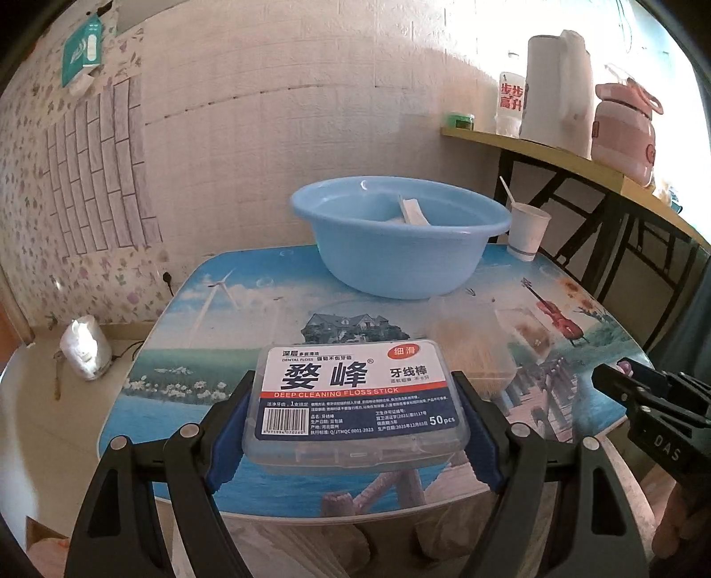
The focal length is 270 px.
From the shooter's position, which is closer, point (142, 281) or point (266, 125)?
point (266, 125)

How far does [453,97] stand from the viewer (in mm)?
569

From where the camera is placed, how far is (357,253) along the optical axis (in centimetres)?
24.2

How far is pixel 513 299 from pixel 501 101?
1.435 feet

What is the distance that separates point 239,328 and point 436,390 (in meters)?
0.208

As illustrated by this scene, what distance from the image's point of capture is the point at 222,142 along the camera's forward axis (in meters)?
0.591

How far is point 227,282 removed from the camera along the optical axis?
31.9 centimetres

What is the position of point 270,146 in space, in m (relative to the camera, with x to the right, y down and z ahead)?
(-0.225, -0.412, 0.623)

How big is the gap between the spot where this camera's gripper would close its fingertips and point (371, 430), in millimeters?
49

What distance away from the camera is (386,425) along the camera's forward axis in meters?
0.083

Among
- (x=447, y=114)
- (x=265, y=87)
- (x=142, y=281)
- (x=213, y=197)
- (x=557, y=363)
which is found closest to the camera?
(x=557, y=363)

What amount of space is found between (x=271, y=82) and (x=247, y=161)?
0.234 meters

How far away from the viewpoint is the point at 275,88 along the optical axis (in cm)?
52.7

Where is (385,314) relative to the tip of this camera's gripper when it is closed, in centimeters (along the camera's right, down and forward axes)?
(3.0, -2.3, 13.6)

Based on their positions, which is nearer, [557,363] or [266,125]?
[557,363]

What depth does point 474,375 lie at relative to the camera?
19.4cm

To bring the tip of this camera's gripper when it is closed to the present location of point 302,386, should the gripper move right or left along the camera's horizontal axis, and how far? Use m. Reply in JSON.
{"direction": "left", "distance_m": 0.019}

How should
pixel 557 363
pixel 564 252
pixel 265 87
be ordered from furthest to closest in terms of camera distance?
pixel 265 87, pixel 564 252, pixel 557 363

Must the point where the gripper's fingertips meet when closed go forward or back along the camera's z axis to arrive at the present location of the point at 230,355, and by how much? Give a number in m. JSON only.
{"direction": "forward", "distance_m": 0.086}

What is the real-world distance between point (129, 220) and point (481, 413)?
3.433 ft

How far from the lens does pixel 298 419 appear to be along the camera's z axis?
8.4 cm

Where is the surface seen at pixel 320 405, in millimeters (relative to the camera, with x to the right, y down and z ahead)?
(-12, 35, 89)

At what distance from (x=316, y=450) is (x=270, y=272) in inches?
11.29

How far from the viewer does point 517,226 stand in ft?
1.207

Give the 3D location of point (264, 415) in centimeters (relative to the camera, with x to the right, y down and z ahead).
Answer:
(-3.1, 3.9, 8.5)

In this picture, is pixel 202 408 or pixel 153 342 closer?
pixel 202 408

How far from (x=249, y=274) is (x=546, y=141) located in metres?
0.481
